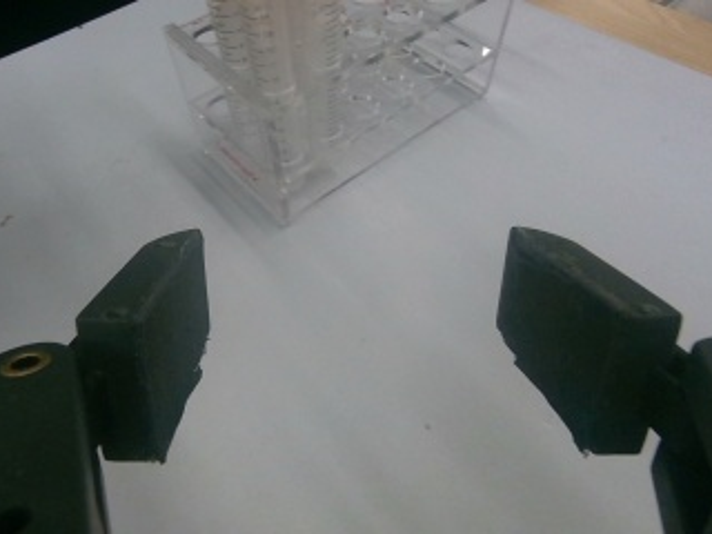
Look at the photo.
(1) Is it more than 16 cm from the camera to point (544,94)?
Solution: Yes.
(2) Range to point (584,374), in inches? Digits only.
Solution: 3.2
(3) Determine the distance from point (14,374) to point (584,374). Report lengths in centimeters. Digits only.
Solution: 8.5
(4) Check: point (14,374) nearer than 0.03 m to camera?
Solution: No.
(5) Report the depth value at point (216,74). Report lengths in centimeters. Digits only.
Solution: 19.7
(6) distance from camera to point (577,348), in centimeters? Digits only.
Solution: 8.2
